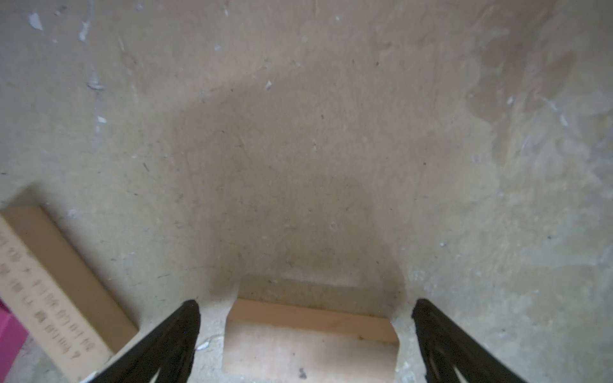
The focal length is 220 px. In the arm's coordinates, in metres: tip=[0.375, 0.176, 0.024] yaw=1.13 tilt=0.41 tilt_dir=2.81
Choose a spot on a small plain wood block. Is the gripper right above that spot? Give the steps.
Small plain wood block: at (286, 343)
Where the gripper would land: (304, 307)
Gap right in the picture ≈ -0.008 m
Gap up in the picture ≈ -0.011 m
Picture right, in the arm's axes = (cos(yaw), sin(yaw)) = (cos(1.13), sin(1.13)) = (0.427, 0.904)
Picture up, in the arm's axes = (-sin(yaw), cos(yaw)) = (-0.904, 0.427)
Move = gap right × picture right + gap up × picture up = -0.008 × (0.427, 0.904) + (-0.011) × (-0.904, 0.427) = (0.007, -0.012) m
Goal = tip + move = (0.375, 0.176) + (0.007, -0.012) = (0.382, 0.164) m
Distance to move = √(0.007² + (-0.012)²) = 0.014 m
Lined up (within 0.02 m)? 0.014 < 0.02, so yes
